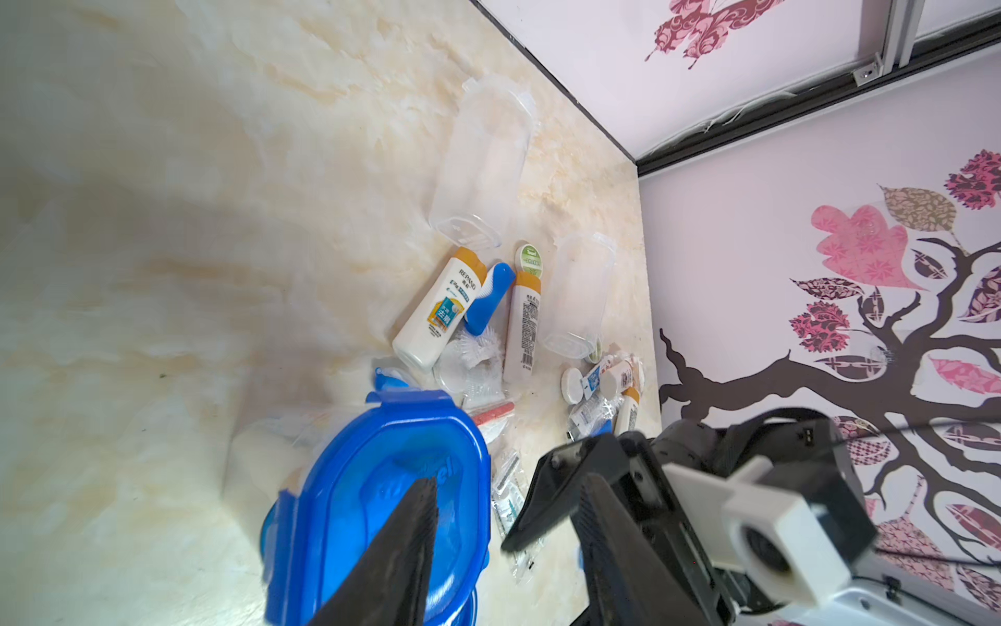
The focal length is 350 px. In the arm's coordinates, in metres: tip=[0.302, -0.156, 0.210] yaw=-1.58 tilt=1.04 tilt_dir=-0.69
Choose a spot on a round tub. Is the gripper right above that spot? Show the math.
Round tub: at (530, 256)
Spot straight below the gripper: (397, 472)
Offset right in the picture: about 0.249 m
Offset up in the picture: about 0.189 m
Picture right, in the arm's axes = (cos(yaw), sin(yaw)) = (cos(-1.58), sin(-1.58)) = (-0.009, -1.000)
Picture up, in the arm's axes = (-sin(yaw), cos(yaw)) = (1.000, -0.009)
Move = offset right * picture right + offset up * picture up = 0.249 * (-0.009, -1.000) + 0.189 * (1.000, -0.009) = (0.187, -0.251) m
Target = tip + move = (0.302, -0.156) + (0.187, -0.251) = (0.489, -0.407) m
Length of the move = sqrt(0.187^2 + (-0.251)^2) = 0.313 m
Lined up (within 0.02 m)? 0.313 >= 0.02, so no
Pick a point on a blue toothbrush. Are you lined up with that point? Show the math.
Blue toothbrush: at (491, 296)
Spot straight below the gripper: (397, 472)
Offset right in the picture: about 0.178 m
Offset up in the picture: about 0.126 m
Picture right, in the arm's axes = (cos(yaw), sin(yaw)) = (cos(-1.58), sin(-1.58)) = (-0.009, -1.000)
Picture up, in the arm's axes = (-sin(yaw), cos(yaw)) = (1.000, -0.009)
Move = offset right * picture right + offset up * picture up = 0.178 * (-0.009, -1.000) + 0.126 * (1.000, -0.009) = (0.124, -0.179) m
Target = tip + move = (0.302, -0.156) + (0.124, -0.179) = (0.426, -0.335) m
Length of the move = sqrt(0.124^2 + (-0.179)^2) = 0.218 m
Lined up (within 0.02 m)? 0.218 >= 0.02, so no
